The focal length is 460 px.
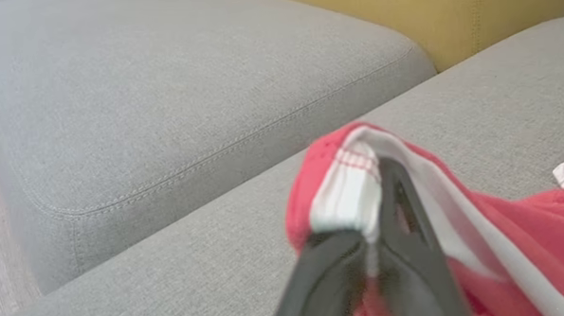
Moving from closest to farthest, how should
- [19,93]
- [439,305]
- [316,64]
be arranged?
[439,305], [316,64], [19,93]

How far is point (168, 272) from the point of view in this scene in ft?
1.084

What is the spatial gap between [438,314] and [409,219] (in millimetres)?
22

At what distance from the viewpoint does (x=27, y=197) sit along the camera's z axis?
0.545 m

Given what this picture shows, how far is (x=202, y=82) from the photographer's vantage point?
617 mm

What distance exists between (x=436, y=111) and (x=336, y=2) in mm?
519

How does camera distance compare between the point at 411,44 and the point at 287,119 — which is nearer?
the point at 287,119

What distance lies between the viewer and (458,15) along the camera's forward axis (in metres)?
0.667

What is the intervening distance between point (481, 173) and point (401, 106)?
0.150 metres

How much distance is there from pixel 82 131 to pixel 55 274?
0.539 feet

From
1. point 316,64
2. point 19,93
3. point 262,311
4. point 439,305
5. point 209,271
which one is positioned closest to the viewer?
point 439,305

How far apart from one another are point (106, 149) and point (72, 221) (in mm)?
87

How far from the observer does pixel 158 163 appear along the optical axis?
0.520 metres

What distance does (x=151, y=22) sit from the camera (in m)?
0.854

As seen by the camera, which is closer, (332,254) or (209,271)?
(332,254)

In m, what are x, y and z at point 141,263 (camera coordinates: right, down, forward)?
(-0.096, 0.074, 0.349)

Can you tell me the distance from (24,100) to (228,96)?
31.4 cm

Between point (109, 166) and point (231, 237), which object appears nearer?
point (231, 237)

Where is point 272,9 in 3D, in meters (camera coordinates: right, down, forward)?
(-0.015, -0.267, 0.839)

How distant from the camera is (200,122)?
21.90 inches

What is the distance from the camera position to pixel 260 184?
15.75 inches

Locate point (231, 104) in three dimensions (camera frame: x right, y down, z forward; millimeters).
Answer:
(-58, -65, 574)

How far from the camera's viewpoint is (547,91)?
40.6 centimetres
